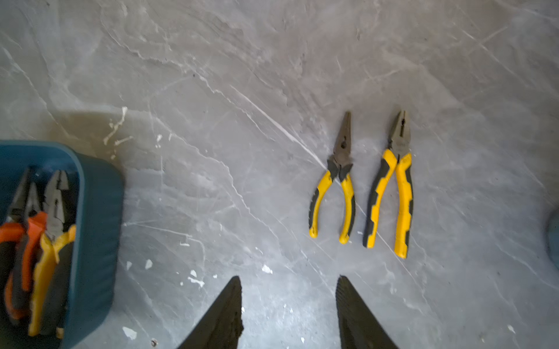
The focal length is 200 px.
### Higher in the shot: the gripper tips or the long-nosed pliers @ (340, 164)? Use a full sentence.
In the shot, the long-nosed pliers @ (340, 164) appears higher than the gripper tips.

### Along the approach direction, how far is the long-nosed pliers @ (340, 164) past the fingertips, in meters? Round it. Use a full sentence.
Looking down the gripper's axis, the fingertips are behind the long-nosed pliers @ (340, 164) by 0.18 meters.

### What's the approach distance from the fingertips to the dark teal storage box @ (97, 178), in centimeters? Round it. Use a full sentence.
For the fingertips to be even with the dark teal storage box @ (97, 178), the arm must advance 15 centimeters.

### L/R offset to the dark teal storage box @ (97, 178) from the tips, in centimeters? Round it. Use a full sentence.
I need to move sideways to line up with the dark teal storage box @ (97, 178), and the move is 24 centimeters to the left.

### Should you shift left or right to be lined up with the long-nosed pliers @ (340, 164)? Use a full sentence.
The long-nosed pliers @ (340, 164) is positioned to the gripper's right.

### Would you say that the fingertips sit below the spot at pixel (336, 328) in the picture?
No.

